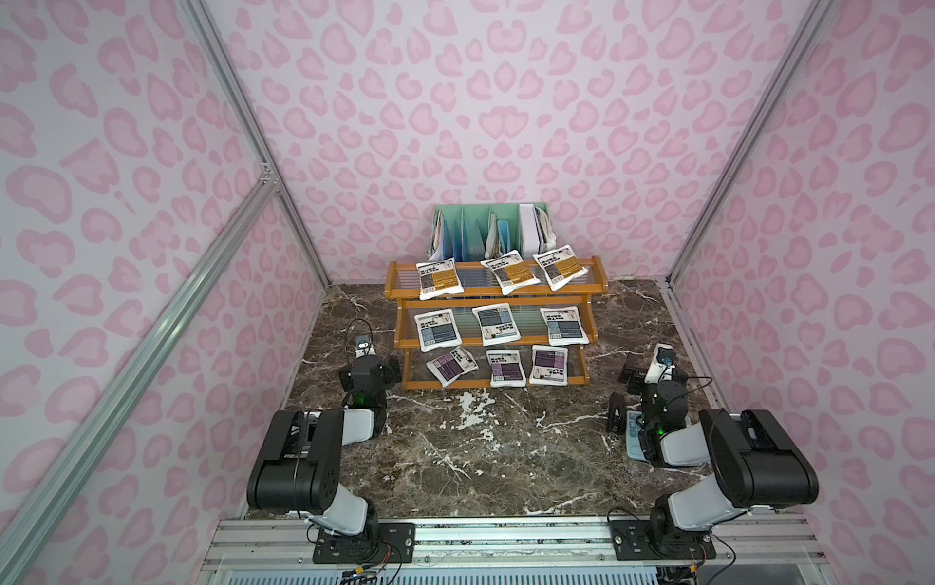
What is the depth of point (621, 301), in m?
1.19
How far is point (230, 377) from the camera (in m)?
0.83
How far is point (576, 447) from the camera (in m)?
0.88
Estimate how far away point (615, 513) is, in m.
0.79
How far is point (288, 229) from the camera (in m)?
1.06
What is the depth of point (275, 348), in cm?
100.5
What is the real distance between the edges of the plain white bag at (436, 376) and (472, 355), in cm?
11.4
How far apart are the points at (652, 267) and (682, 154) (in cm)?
40.0
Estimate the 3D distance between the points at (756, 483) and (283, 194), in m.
1.15
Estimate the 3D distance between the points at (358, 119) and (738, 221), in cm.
100.9
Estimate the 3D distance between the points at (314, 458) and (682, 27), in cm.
103.8
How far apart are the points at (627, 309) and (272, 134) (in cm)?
110.3
